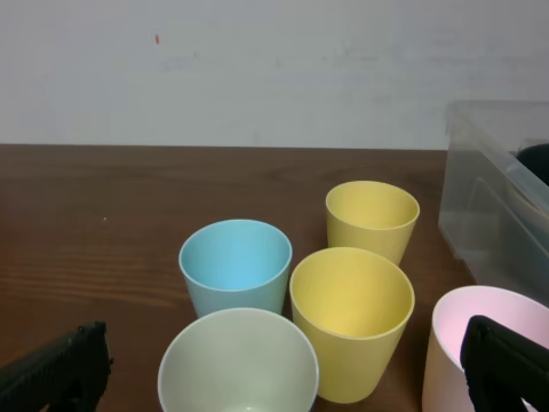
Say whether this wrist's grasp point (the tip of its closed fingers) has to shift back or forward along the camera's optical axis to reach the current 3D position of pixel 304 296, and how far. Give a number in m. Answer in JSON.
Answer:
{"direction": "forward", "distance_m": 0.162}

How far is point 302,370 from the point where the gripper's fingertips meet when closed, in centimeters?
11.4

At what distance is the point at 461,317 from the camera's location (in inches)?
9.00

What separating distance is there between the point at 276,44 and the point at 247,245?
0.350 m

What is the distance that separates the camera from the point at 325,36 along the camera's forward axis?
0.515m

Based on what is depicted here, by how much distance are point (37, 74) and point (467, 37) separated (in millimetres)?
630

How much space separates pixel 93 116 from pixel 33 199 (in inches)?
7.14

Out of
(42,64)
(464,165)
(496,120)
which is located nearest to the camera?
(464,165)

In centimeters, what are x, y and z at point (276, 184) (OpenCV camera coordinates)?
(0.2, -2.9, 50.5)

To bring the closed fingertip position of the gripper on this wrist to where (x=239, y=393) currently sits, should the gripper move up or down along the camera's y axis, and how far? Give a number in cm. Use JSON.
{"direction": "down", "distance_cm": 8.2}

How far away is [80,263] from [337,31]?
43.4 cm

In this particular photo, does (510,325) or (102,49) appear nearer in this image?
(510,325)

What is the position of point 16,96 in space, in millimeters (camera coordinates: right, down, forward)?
(-405, -172, 582)

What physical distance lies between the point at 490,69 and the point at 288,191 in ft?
1.127

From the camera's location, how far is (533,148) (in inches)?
14.68

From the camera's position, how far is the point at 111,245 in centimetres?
39.5

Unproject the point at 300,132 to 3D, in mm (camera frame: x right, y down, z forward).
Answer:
(41, -117, 591)

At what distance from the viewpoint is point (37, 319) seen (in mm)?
312

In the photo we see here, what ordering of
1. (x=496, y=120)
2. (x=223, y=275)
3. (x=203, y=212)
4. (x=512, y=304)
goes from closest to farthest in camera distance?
(x=512, y=304), (x=223, y=275), (x=496, y=120), (x=203, y=212)

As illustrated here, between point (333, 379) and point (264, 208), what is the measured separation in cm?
25.5

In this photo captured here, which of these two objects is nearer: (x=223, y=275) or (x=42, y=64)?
(x=223, y=275)

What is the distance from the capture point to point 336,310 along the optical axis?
11.03 inches

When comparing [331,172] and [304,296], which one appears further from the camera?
[331,172]

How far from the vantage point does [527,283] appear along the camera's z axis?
0.834ft

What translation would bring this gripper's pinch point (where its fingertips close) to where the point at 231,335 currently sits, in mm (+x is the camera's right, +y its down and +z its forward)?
(-24, 39, 115)

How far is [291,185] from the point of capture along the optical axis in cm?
50.2

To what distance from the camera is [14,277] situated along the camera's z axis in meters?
0.355
